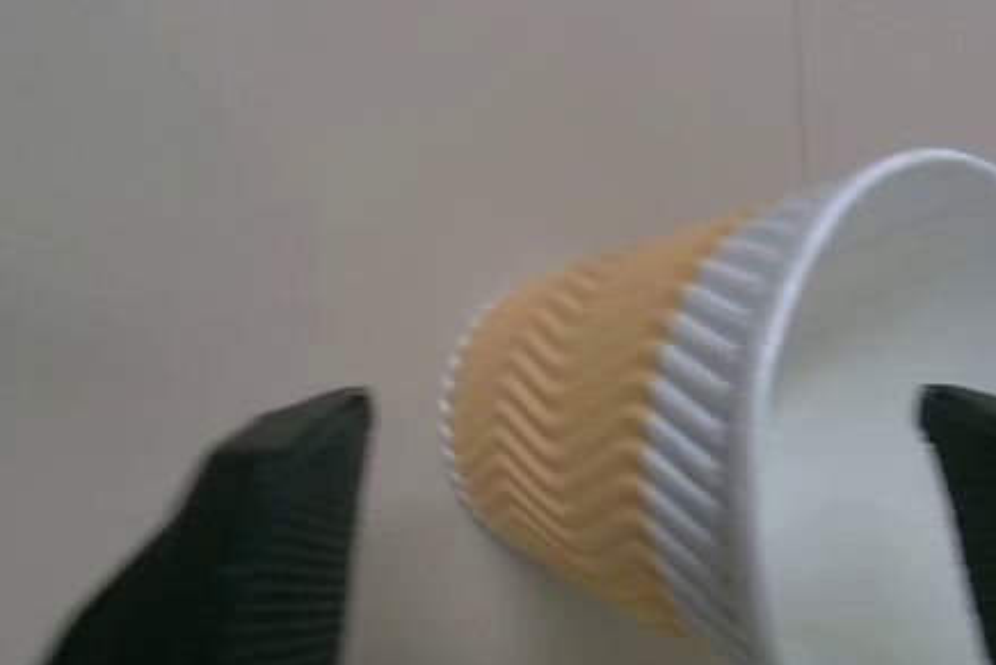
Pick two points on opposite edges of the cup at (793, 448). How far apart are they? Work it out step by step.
Actual span ≈ 7.4 cm
Edges: (676, 634), (979, 158)
Span in pixels = √((979 − 676)² + (634 − 158)²) = 564 px
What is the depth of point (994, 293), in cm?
13.2
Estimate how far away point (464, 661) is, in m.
0.157
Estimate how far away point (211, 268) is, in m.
0.139
